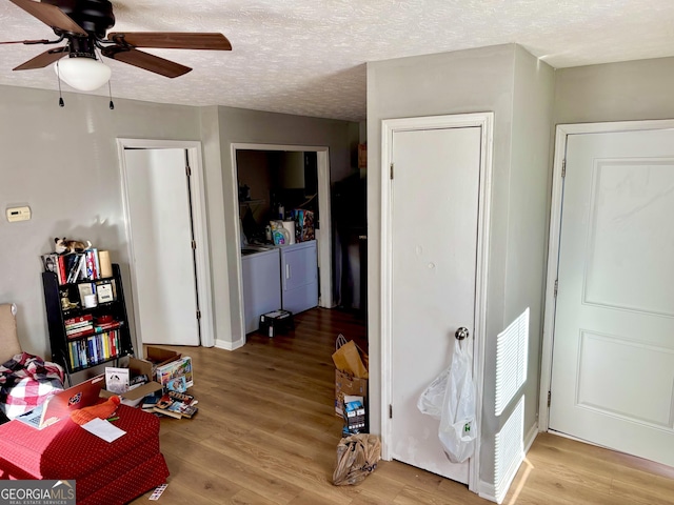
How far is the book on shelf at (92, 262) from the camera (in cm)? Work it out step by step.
Opposite edges: (91, 248), (93, 279)
True span: about 22.4 cm
Apparent span = sqrt((93 - 91)^2 + (279 - 248)^2) = 31 px
Focal length: about 490 px
Depth = focal length * true span / apparent span = 490 * 22.4 / 31 = 354.1 cm
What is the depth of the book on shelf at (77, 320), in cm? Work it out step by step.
Opposite edges: (64, 322), (92, 317)
True span: about 20.3 cm
Apparent span = sqrt((92 - 64)^2 + (322 - 317)^2) = 28 px
Depth = focal length * true span / apparent span = 490 * 20.3 / 28 = 355.2 cm
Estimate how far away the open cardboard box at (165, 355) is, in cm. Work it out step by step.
Opposite edges: (145, 354), (181, 355)
True span: about 28.9 cm
Apparent span = sqrt((181 - 145)^2 + (355 - 354)^2) = 36 px
Depth = focal length * true span / apparent span = 490 * 28.9 / 36 = 393.4 cm
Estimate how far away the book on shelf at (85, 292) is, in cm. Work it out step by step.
Opposite edges: (82, 282), (82, 305)
True span: about 16.3 cm
Apparent span = 305 - 282 = 23 px
Depth = focal length * true span / apparent span = 490 * 16.3 / 23 = 347.3 cm
